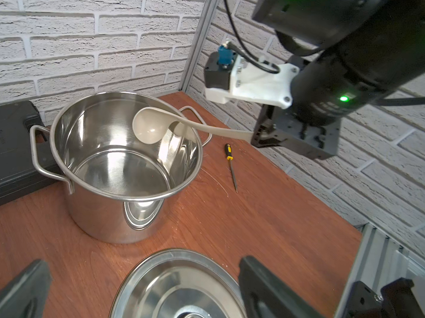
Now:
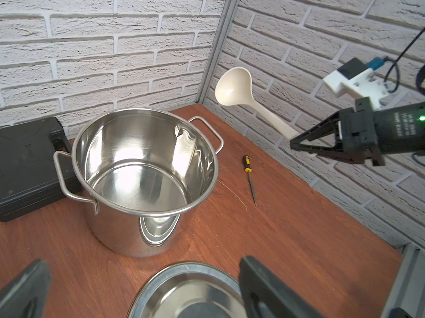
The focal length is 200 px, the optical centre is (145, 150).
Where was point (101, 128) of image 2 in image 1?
[81, 113]
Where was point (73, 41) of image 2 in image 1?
[49, 16]
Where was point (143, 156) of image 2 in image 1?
[126, 143]
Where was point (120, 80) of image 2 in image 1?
[102, 64]
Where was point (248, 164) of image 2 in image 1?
[229, 152]
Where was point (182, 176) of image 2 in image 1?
[165, 163]
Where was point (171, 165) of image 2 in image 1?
[154, 152]
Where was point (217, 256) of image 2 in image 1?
[200, 242]
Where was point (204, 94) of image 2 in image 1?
[187, 81]
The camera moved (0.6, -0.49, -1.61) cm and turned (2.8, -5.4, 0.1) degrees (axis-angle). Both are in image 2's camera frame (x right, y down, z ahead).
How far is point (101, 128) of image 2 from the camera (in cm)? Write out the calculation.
Match in image 1: (81, 113)
Lens distortion: small
With the camera's turn undone = (81, 113) rotated by (-2.8, 5.4, -0.1) degrees = (102, 124)
Disparity in y = 124 - 128 = -4 px, too small to triangulate
Estimated depth ≈ 43.6 cm
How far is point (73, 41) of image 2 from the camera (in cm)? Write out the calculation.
Match in image 1: (49, 16)
Lens distortion: small, but non-square pixels can throw off triangulation
Estimated depth ≈ 49.4 cm
